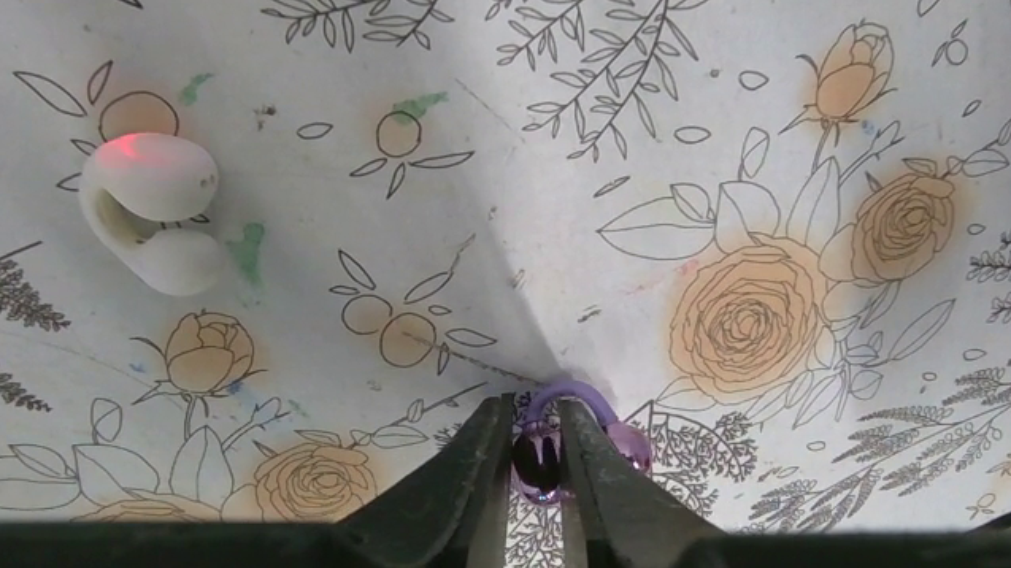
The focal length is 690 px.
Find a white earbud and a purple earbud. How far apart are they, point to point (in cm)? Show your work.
White earbud: pixel (149, 173), depth: about 10.7 cm
Purple earbud: pixel (537, 448), depth: about 15.1 cm
Difference across the image: about 7.9 cm
Depth difference = 15.1 - 10.7 = 4.4 cm
Distance = sqrt(difference across the image^2 + depth difference^2) = sqrt(7.9^2 + 4.4^2) = 9.0 cm
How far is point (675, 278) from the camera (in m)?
0.149
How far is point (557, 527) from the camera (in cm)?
17.4
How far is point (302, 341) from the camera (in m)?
0.137
